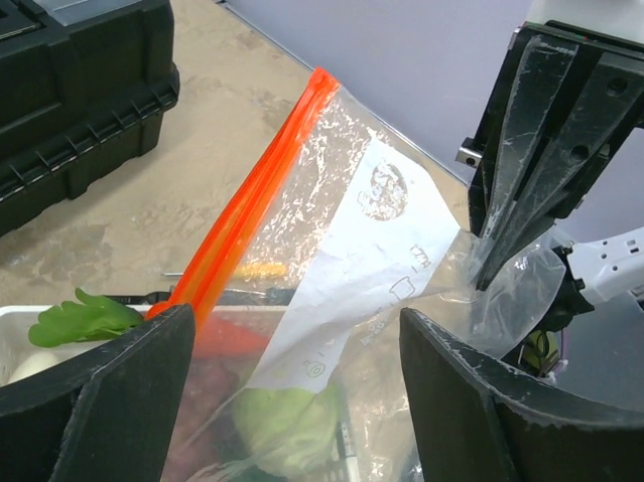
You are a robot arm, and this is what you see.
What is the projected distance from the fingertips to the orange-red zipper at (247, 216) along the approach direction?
2.0 in from the fingertips.

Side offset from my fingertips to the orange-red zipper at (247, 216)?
That's 0.9 in to the left.

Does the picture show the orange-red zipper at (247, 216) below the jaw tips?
No.

